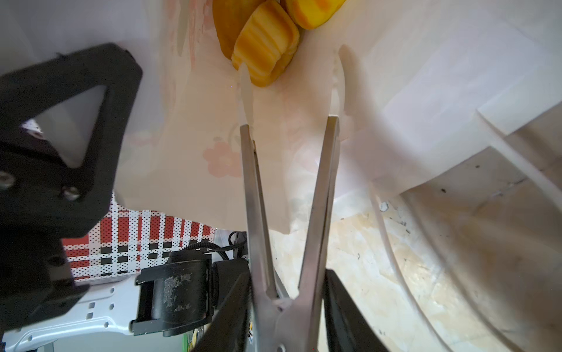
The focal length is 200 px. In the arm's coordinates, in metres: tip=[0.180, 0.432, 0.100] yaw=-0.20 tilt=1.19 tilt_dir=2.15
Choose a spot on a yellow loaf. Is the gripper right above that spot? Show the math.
Yellow loaf: at (266, 44)
Where the gripper would land: (393, 266)
Error right in the picture ≈ -0.076 m
Error up in the picture ≈ 0.212 m
Picture right, in the arm's axes = (cos(yaw), sin(yaw)) = (cos(-0.20), sin(-0.20)) = (0.980, -0.199)
Picture up, in the arm's axes = (-sin(yaw), cos(yaw)) = (0.199, 0.980)
Move = error right × picture right + error up × picture up = -0.076 × (0.980, -0.199) + 0.212 × (0.199, 0.980) = (-0.032, 0.223) m
New position = tip + move = (0.180, 0.432) + (-0.032, 0.223) = (0.148, 0.655) m
Length of the move = √((-0.032)² + 0.223²) = 0.225 m
Lined up (within 0.02 m)? 0.225 ≥ 0.02, so no
